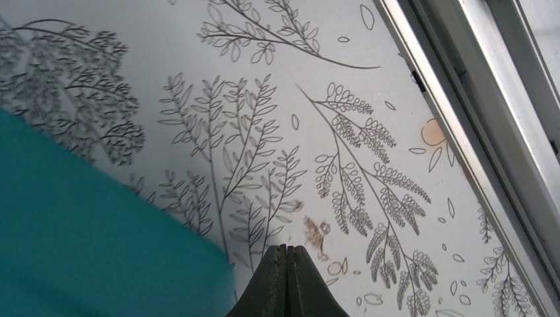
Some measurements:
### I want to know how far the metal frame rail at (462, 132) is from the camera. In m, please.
around 0.112 meters

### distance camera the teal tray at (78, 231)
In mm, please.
around 99 millimeters

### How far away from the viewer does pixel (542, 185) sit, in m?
around 0.114 meters

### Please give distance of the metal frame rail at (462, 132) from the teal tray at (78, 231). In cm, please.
around 14.7 centimeters

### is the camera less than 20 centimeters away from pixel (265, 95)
yep

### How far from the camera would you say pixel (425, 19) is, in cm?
around 10.3 centimeters

